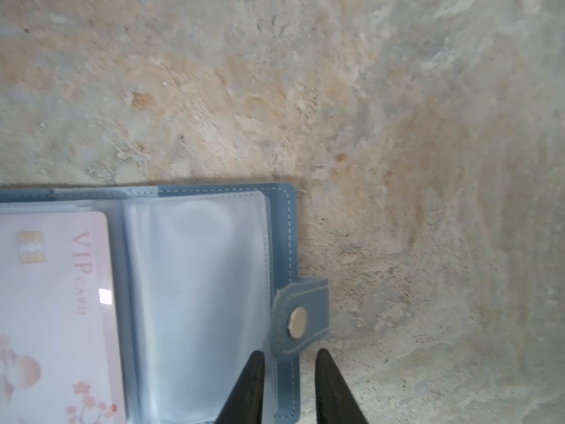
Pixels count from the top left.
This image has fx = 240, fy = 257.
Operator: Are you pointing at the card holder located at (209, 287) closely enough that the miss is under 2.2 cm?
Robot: No
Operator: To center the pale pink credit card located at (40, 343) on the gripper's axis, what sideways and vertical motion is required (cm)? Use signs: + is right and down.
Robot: -10.1, -0.4
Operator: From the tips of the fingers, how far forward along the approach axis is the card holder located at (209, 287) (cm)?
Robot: 2.1
